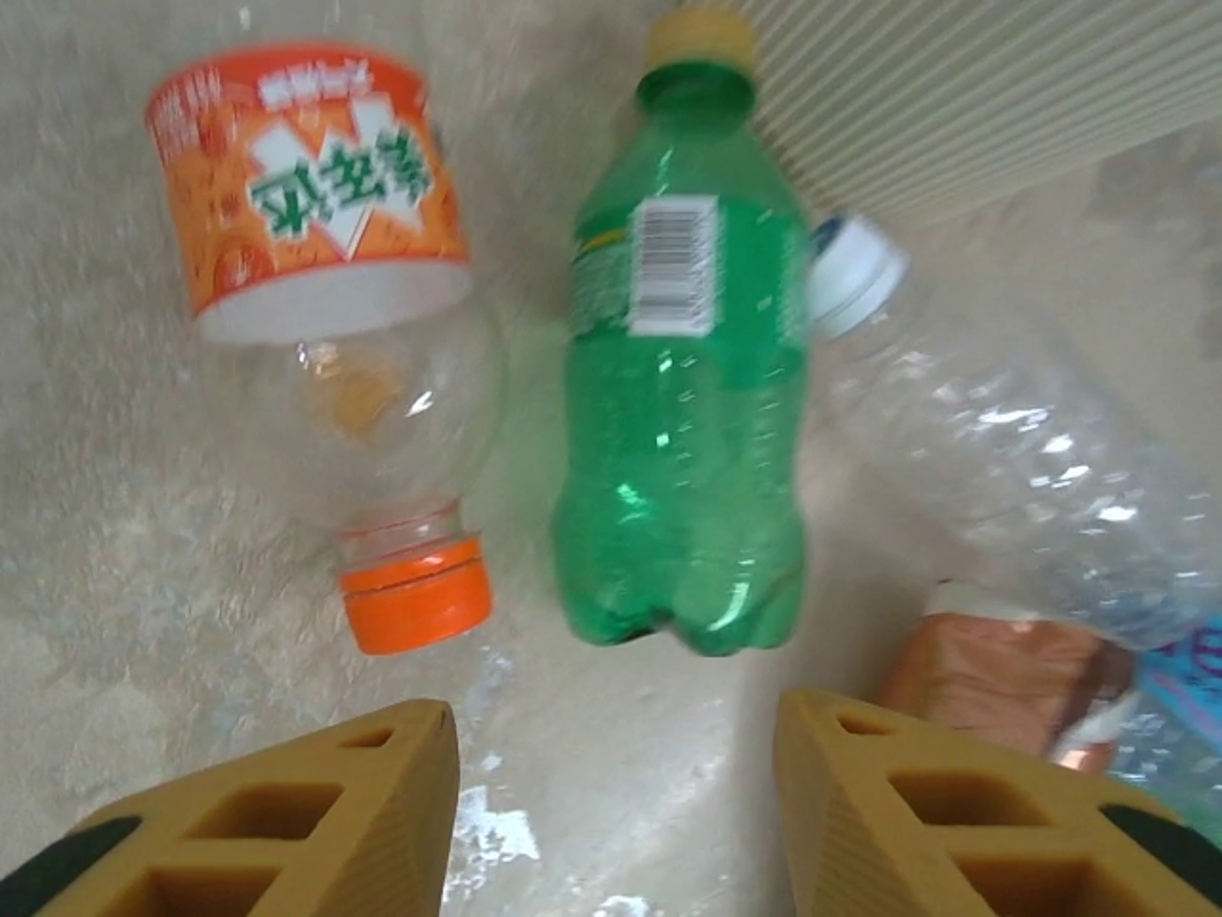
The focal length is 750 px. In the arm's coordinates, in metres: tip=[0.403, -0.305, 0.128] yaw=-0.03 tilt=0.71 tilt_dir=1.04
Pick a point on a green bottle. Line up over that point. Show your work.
Green bottle: at (676, 530)
Spot straight below the gripper: (449, 643)
Error right in the picture ≈ 0.038 m
Error up in the picture ≈ 0.028 m
Picture right, in the arm's axes = (cos(yaw), sin(yaw)) = (cos(-0.03), sin(-0.03)) = (1.000, -0.030)
Picture up, in the arm's axes = (-sin(yaw), cos(yaw)) = (0.030, 1.000)
Move = error right * picture right + error up * picture up = 0.038 * (1.000, -0.030) + 0.028 * (0.030, 1.000) = (0.039, 0.027) m
Goal = tip + move = (0.403, -0.305) + (0.039, 0.027) = (0.442, -0.278) m
Distance to move = sqrt(0.039^2 + 0.027^2) = 0.047 m
Lined up before the move (within 0.02 m)? 0.047 >= 0.02, so no
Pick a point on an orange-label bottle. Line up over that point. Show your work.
Orange-label bottle: at (298, 151)
Spot straight below the gripper: (449, 643)
Error right in the picture ≈ -0.043 m
Error up in the picture ≈ 0.092 m
Picture right, in the arm's axes = (cos(yaw), sin(yaw)) = (cos(-0.03), sin(-0.03)) = (1.000, -0.030)
Picture up, in the arm's axes = (-sin(yaw), cos(yaw)) = (0.030, 1.000)
Move = error right * picture right + error up * picture up = -0.043 * (1.000, -0.030) + 0.092 * (0.030, 1.000) = (-0.040, 0.093) m
Goal = tip + move = (0.403, -0.305) + (-0.040, 0.093) = (0.363, -0.212) m
Distance to move = sqrt((-0.040)^2 + 0.093^2) = 0.101 m
Lined up before the move (within 0.02 m)? 0.101 >= 0.02, so no
